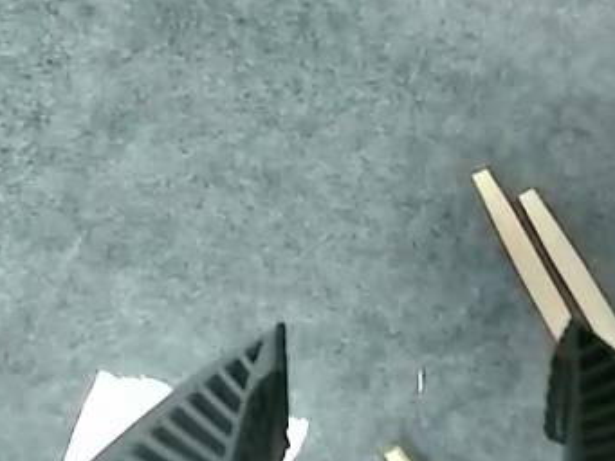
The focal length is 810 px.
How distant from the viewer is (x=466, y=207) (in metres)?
0.184

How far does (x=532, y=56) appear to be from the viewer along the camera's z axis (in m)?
0.182

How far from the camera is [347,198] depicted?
7.41 inches

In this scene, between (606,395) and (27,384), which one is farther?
(27,384)

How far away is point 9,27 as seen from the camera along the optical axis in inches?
7.88

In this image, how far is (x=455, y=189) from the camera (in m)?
0.185

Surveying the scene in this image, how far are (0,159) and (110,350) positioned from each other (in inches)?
2.09

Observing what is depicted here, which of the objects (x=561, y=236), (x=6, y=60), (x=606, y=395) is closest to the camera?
(x=606, y=395)

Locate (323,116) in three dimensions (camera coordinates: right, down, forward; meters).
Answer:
(0.004, -0.027, 0.189)

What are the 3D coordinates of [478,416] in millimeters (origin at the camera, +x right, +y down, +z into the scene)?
(39, 42, 184)

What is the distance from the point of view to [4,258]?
0.655 ft

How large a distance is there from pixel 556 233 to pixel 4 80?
0.135 m

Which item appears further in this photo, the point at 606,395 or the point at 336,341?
the point at 336,341

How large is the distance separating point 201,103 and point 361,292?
5.8 centimetres

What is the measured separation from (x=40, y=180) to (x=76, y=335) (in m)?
0.038

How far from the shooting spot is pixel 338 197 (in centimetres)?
18.8

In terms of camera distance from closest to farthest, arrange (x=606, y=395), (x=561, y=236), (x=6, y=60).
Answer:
(x=606, y=395) → (x=561, y=236) → (x=6, y=60)

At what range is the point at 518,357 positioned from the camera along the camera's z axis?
0.599 feet

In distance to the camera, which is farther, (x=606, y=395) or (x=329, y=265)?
(x=329, y=265)

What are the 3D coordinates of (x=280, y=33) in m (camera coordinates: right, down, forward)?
(-0.006, -0.046, 0.191)

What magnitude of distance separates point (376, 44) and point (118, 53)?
6.1 centimetres

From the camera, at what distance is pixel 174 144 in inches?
7.64

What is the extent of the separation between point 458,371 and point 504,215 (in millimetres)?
37
